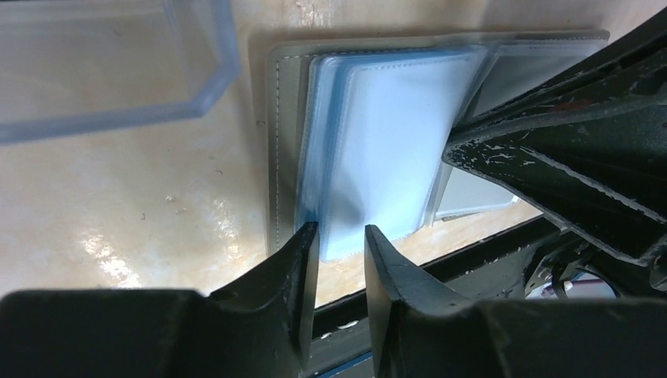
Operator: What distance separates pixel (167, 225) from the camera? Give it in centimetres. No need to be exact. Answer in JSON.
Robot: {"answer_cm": 13}
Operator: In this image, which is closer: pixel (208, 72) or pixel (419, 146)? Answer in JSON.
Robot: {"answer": "pixel (208, 72)"}
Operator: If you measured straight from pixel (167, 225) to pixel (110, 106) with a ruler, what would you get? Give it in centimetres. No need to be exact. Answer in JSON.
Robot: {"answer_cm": 5}
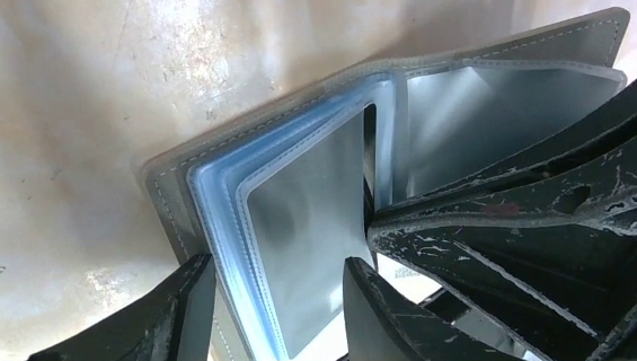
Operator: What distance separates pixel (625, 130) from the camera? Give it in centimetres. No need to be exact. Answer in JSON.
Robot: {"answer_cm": 13}
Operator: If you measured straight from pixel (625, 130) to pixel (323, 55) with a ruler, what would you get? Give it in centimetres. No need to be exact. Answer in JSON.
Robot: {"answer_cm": 8}
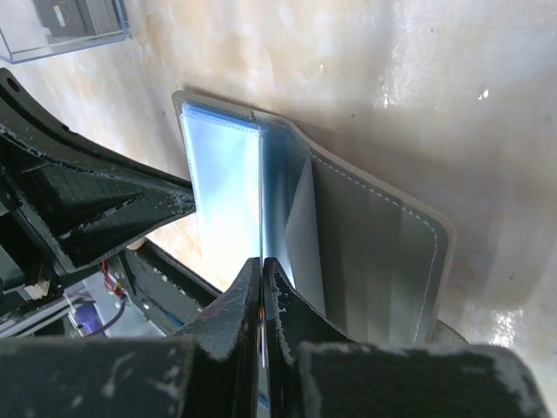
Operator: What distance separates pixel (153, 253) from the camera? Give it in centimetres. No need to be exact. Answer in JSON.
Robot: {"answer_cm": 39}
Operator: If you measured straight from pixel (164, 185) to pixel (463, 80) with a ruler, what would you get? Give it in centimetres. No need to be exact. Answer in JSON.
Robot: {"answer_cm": 16}
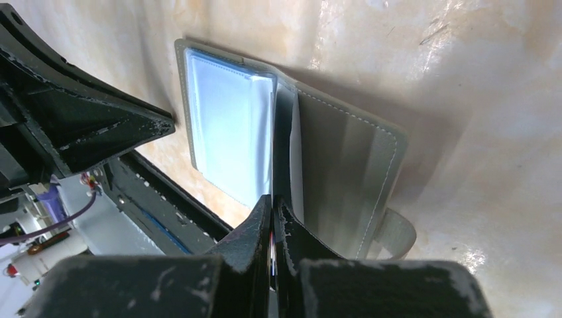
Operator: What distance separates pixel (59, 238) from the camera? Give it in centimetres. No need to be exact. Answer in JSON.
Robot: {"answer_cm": 84}
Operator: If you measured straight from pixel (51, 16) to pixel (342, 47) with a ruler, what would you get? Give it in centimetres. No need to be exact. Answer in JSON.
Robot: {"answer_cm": 36}
